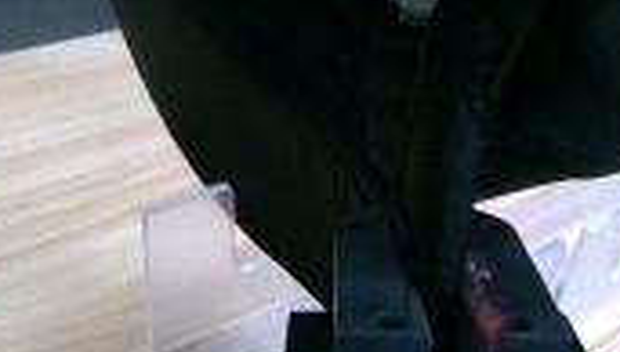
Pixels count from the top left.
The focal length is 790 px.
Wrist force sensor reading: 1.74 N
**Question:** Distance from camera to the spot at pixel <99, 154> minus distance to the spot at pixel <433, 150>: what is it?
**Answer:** About 25.2 cm.

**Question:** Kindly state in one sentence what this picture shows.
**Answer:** The picture shows a close view of a large dark object above black gripper parts, with translucent pale pieces and a light wood-grain surface behind them.

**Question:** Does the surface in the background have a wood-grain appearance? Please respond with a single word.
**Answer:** Yes

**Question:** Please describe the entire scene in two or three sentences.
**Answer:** A large, dark object with a curved edge fills much of the upper part of the view, above black jaw-like parts at the bottom, one of which bears a reddish-pink mark. Behind them is a light surface with a wood-grain pattern, on which a translucent, pale upright piece stands to the left. Further pale, translucent shapes are visible at the right, and a dark grey area appears in the upper left corner.

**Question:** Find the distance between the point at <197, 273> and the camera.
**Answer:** Looks like 24.7 cm.

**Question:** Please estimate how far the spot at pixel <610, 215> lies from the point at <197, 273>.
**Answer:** Best guess: 13.2 cm.

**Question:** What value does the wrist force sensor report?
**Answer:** 1.74 N

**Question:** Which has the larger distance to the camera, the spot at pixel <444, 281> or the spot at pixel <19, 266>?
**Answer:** Looks like the spot at pixel <19, 266>.

